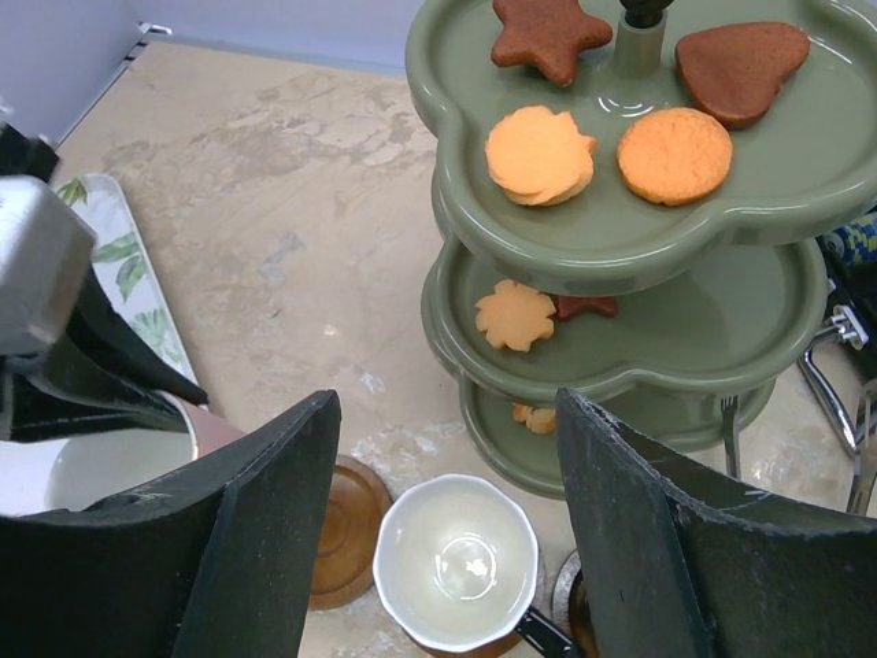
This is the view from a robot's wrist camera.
**Question:** left or right to line up w/ the brown saucer at pixel <361, 501>?
[A] right
[B] left
**Answer:** [B]

**Question:** Ignoring left-right and up-down, how far ahead of the fingers along the gripper's axis is the cup at pixel <455, 565>?
**Answer:** 0.9 cm

**Question:** Where is the cup at pixel <455, 565> left-right relative to the gripper fingers, and how far?
**Answer:** right by 0.5 cm

